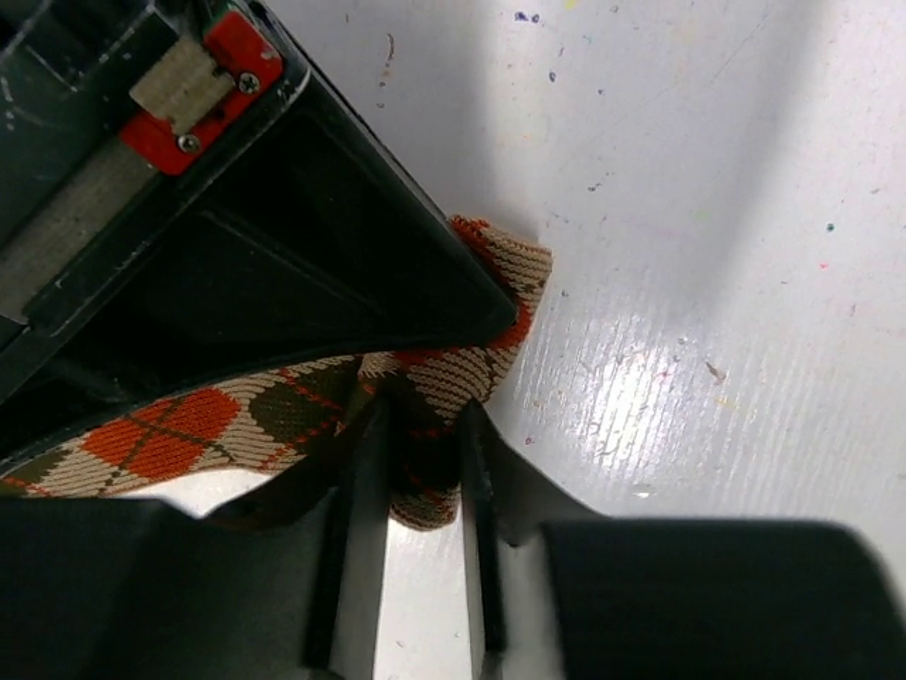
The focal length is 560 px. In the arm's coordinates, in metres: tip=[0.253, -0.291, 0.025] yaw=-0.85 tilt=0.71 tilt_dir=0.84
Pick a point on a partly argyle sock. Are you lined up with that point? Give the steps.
Partly argyle sock: pixel (262, 421)
Where the gripper would land if lowered vertically: (428, 409)
Error right in the picture ~ -0.051 m
Error up in the picture ~ -0.008 m
Picture right, in the arm's axes = (cos(yaw), sin(yaw)) = (cos(-0.85), sin(-0.85)) = (0.660, -0.751)
Picture up, in the arm's axes = (-sin(yaw), cos(yaw)) = (0.751, 0.660)
Move = error right * picture right + error up * picture up = -0.051 * (0.660, -0.751) + (-0.008) * (0.751, 0.660) = (-0.040, 0.033) m
Target = tip + move = (0.253, -0.291) + (-0.040, 0.033) = (0.213, -0.258) m
Length of the move = sqrt((-0.040)**2 + 0.033**2) = 0.052 m
Lined up (within 0.02 m)? 0.052 >= 0.02, so no
